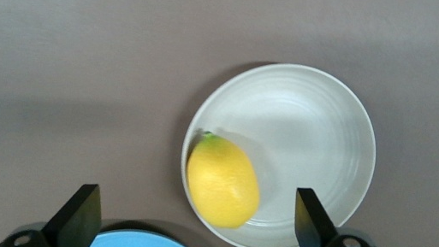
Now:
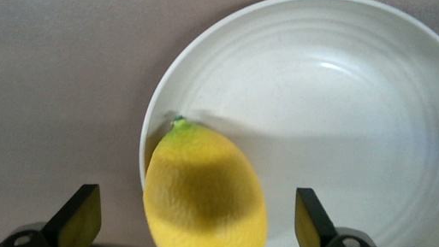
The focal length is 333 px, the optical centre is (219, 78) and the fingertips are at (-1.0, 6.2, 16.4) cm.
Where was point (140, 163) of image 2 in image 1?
[183, 158]
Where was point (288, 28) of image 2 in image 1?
[270, 80]
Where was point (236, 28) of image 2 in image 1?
[241, 82]
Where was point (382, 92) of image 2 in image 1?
[320, 118]
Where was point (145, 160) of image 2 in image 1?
[187, 156]
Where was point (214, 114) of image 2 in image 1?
[225, 130]
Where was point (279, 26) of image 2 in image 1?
[265, 80]
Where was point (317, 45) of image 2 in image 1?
[285, 90]
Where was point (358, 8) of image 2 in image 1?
[308, 72]
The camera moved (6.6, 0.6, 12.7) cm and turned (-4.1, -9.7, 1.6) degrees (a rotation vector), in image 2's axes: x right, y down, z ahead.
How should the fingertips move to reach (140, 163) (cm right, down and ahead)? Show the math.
Match in image 1: (183, 158)
Lens distortion: small
Without the rotation = (183, 158) rotated by (4.1, 9.7, -1.6) degrees = (242, 133)
Shift in x = 242 - 140 = 102 px
Pixels from centre = 242 - 219 = 23 px
Depth = (focal length * move right - pixels from centre * move ahead) / shift = (333 * 6.6 - 23 * 12.7) / 102 = (2197.8 - 292.1) / 102 = 1905.7 / 102 = 18.7 cm
Right of the camera = (x - centre x) * depth / focal length = (140 - 219) * 18.7 / 333 = -4.4 cm
Down from the camera = (y - centre y) * depth / focal length = (163 - 78) * 18.7 / 333 = 4.8 cm
From the fingertips = (right, down, depth) - fingertips = (-4.4, 4.8, 18.7) - (-1.0, 6.2, 16.4) = (-3.4, -1.4, 2.3) cm
Between the fingers? no
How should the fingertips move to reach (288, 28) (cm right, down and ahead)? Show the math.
Match in image 1: (270, 80)
Lens distortion: small
Without the rotation = (270, 80) rotated by (4.1, 9.7, -1.6) degrees = (330, 53)
Shift in x = 330 - 288 = 42 px
Pixels from centre = 330 - 219 = 111 px
Depth = (focal length * move right - pixels from centre * move ahead) / shift = (333 * 6.6 - 111 * 12.7) / 42 = (2197.8 - 1409.7) / 42 = 788.1 / 42 = 18.8 cm
Right of the camera = (x - centre x) * depth / focal length = (288 - 219) * 18.8 / 333 = 3.9 cm
Down from the camera = (y - centre y) * depth / focal length = (28 - 78) * 18.8 / 333 = -2.8 cm
From the fingertips = (right, down, depth) - fingertips = (3.9, -2.8, 18.8) - (-1.0, 6.2, 16.4) = (4.9, -9.0, 2.4) cm
Between the fingers? no
